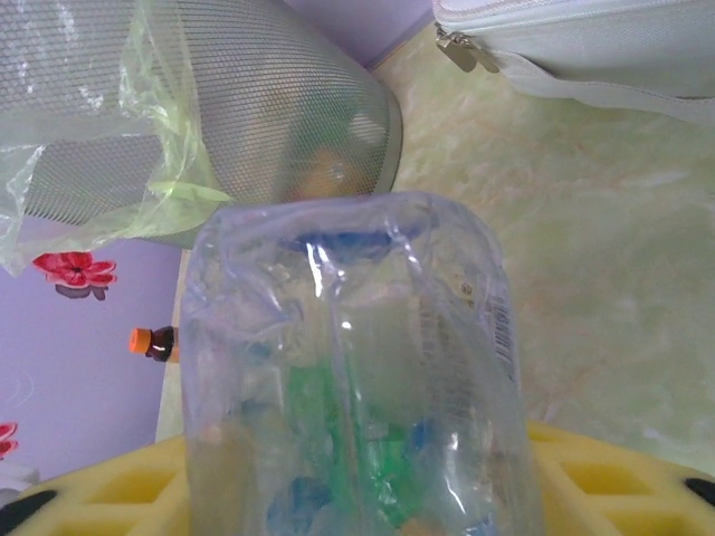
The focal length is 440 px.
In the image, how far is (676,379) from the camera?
200 millimetres

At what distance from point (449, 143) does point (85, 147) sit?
25.0cm

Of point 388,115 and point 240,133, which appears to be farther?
point 388,115

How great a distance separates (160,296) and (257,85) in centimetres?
60.1

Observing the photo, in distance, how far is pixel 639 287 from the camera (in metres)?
0.22

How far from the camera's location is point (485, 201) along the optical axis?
0.31 meters

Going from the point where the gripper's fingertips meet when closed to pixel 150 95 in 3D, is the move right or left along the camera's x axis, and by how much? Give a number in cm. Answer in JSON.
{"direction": "left", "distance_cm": 11.8}

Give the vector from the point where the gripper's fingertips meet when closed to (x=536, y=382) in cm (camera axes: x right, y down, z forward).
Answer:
(9.9, 2.8, 15.4)

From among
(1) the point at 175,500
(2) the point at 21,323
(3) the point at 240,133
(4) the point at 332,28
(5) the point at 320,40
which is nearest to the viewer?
(1) the point at 175,500

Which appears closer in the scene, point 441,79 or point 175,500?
point 175,500

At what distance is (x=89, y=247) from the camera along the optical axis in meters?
0.30

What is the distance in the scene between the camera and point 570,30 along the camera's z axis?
0.20 metres

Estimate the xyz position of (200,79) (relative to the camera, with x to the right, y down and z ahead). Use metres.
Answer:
(-0.095, -0.112, 0.256)

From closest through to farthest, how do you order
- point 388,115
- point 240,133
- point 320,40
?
1. point 240,133
2. point 320,40
3. point 388,115

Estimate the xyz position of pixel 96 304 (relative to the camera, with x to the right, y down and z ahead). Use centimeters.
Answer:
(-43.3, 5.8, 70.7)

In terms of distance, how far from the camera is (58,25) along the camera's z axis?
0.21m

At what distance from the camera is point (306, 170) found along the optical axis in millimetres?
323

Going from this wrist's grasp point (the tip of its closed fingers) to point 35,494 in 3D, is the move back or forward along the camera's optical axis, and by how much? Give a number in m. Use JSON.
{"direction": "back", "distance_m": 0.029}

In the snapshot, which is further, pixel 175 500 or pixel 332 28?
pixel 332 28

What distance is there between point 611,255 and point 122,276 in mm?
750

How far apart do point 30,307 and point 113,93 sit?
0.57 meters

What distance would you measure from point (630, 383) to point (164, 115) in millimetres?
286

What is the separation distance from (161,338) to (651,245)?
490 millimetres

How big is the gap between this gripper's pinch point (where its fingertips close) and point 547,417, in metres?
0.18

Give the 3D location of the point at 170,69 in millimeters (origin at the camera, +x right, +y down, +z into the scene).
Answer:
(-106, -111, 241)

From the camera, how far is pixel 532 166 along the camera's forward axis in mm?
285

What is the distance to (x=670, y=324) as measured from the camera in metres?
0.21
